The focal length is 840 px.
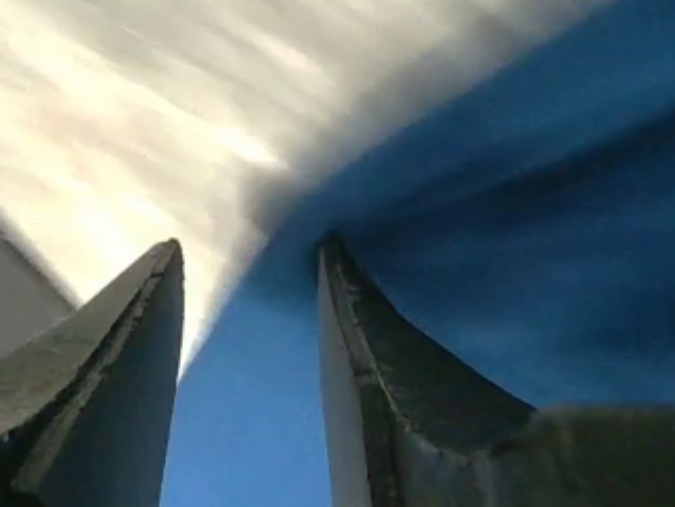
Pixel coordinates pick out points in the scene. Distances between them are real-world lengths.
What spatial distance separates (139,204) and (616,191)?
100 mm

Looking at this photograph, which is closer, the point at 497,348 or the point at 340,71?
the point at 340,71

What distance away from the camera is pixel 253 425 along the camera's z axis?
0.691ft

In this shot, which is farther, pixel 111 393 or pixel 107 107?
pixel 107 107

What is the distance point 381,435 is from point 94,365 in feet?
0.121

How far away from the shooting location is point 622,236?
12.1 centimetres

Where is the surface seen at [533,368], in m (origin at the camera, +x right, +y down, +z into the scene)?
(0.034, 0.019, 0.150)

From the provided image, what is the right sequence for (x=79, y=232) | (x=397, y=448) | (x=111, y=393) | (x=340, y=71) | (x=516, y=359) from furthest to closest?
(x=79, y=232) > (x=516, y=359) > (x=340, y=71) > (x=111, y=393) > (x=397, y=448)

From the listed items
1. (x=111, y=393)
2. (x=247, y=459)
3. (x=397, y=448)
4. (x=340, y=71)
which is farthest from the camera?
(x=247, y=459)

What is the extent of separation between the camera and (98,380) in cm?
8.8

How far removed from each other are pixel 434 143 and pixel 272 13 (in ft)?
0.102

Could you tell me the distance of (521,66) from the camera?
0.110 meters

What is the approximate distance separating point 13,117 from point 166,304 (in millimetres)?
69

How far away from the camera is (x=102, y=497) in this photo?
92 millimetres

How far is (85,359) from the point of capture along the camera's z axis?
9.2cm

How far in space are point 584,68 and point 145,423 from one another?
75 millimetres

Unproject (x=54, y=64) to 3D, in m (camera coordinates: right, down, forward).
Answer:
(-0.055, -0.036, 0.155)

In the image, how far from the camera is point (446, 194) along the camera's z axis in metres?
0.132

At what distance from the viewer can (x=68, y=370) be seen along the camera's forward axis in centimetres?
8.8

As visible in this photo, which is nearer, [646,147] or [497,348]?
[646,147]

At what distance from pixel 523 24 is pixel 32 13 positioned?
0.090 metres

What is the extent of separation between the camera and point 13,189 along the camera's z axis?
0.642ft

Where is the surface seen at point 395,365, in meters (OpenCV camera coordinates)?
(0.006, 0.012, 0.091)
